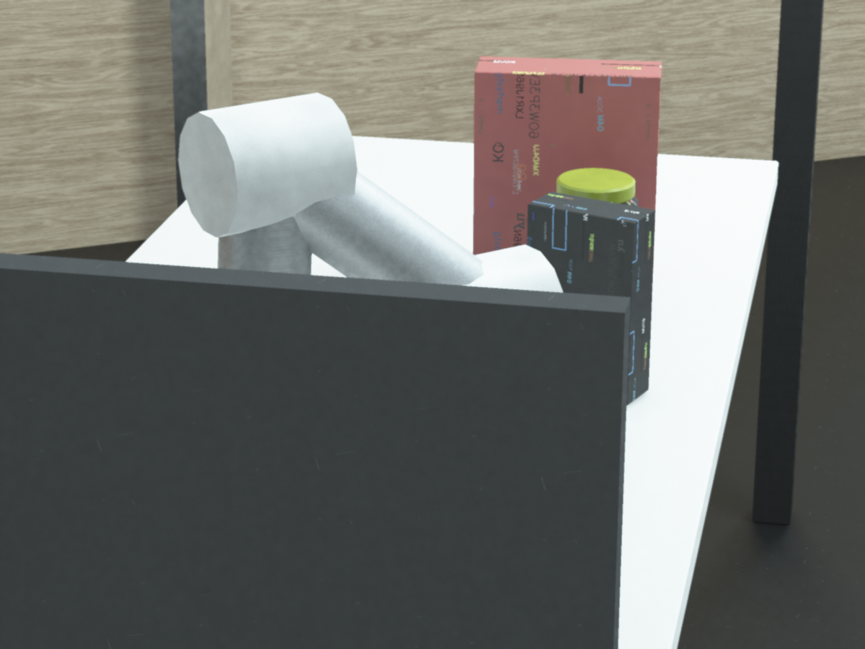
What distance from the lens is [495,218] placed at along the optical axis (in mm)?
2199

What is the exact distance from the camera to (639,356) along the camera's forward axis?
1.928 metres

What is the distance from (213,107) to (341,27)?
13.50 inches

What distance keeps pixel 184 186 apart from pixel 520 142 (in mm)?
726

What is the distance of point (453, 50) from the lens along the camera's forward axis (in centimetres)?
471.3

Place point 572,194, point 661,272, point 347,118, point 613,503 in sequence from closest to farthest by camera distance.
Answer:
point 613,503 → point 572,194 → point 661,272 → point 347,118

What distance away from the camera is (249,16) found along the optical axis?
178.41 inches

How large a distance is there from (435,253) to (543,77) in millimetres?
667

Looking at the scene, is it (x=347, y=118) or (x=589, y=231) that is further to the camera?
(x=347, y=118)

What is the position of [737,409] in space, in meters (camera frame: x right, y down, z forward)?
(0.491, 0.136, 3.811)

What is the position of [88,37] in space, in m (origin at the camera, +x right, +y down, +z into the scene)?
(-0.644, -0.536, 4.428)

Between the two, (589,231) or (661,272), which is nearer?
(589,231)

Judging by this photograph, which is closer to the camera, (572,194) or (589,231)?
(589,231)

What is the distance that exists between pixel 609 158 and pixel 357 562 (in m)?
1.137

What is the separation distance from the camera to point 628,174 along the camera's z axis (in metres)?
2.170

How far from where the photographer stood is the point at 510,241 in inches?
86.81

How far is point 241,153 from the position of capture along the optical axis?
56.25 inches

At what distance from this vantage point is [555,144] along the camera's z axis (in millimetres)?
2168

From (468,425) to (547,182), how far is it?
3.789ft

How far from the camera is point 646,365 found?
194.4 centimetres

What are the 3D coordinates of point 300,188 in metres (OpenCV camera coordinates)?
(-0.081, -0.083, 1.453)

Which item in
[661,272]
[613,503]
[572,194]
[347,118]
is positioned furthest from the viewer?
[347,118]

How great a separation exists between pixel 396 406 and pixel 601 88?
1.139 metres
